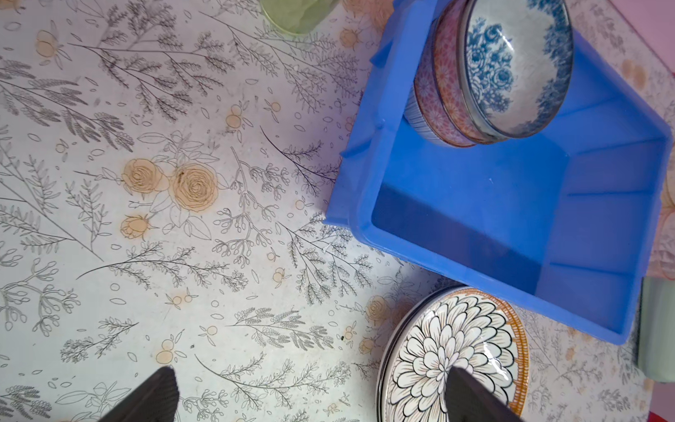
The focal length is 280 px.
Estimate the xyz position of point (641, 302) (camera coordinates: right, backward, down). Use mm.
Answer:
(537, -542, 154)

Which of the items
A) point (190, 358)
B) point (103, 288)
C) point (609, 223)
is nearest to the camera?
point (103, 288)

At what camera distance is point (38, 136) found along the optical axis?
190mm

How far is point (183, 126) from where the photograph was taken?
0.232 metres

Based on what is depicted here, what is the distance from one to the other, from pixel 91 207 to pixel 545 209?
1.739 ft

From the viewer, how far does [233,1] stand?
251mm

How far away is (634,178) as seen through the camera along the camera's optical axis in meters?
0.374

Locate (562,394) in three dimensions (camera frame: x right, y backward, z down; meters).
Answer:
(0.347, -0.454, 0.267)

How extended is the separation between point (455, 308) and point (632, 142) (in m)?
0.300

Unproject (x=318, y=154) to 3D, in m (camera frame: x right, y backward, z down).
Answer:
(-0.022, -0.284, -0.053)

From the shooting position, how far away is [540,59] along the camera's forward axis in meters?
0.270

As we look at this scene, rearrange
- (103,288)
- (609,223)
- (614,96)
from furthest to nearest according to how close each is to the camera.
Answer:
(609,223) → (614,96) → (103,288)

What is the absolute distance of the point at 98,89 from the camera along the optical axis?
0.678ft

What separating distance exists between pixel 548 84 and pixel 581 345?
16.53 inches

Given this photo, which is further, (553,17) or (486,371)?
(486,371)

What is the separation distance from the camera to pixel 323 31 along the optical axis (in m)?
0.288

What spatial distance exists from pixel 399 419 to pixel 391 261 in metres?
0.160

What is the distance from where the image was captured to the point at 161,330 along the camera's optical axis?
222mm

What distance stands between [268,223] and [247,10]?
183 millimetres

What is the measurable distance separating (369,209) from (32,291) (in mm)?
257

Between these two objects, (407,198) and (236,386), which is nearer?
(236,386)

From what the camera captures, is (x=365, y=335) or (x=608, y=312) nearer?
(x=365, y=335)

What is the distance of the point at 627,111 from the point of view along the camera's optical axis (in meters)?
0.349
